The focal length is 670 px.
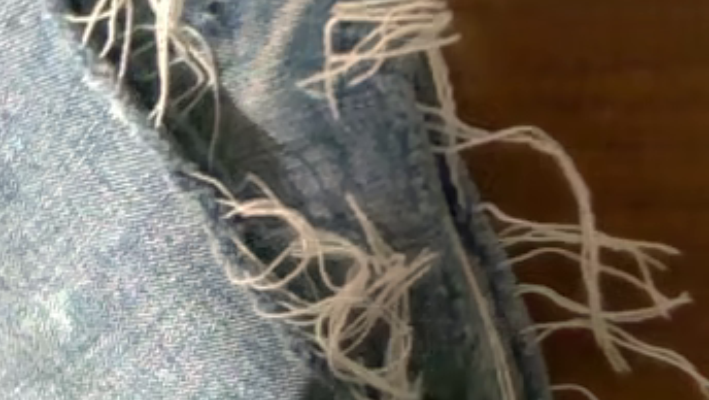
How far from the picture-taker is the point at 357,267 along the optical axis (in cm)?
8.7

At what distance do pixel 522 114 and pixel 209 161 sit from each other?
4.2 cm

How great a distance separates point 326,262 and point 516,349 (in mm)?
27

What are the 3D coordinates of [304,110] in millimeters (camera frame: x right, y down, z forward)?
(-7, -12, 87)

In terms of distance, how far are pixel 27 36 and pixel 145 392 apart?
0.054 meters

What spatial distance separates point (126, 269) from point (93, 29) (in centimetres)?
3.4

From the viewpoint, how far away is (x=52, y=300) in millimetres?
100

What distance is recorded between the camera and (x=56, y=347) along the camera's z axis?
0.101 meters

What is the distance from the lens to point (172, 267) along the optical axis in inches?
3.69

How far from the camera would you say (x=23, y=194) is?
0.323 ft

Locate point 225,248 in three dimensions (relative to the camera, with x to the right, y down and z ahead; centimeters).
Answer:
(-1.8, 0.7, 9.1)

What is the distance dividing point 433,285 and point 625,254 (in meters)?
0.025

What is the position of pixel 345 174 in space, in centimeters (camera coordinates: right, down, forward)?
(-0.1, -0.3, 8.7)

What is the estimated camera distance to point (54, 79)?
0.095 metres

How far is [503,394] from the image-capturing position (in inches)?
3.37

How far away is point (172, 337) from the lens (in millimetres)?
95

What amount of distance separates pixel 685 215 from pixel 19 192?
9.2cm

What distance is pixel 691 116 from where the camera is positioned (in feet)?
0.268
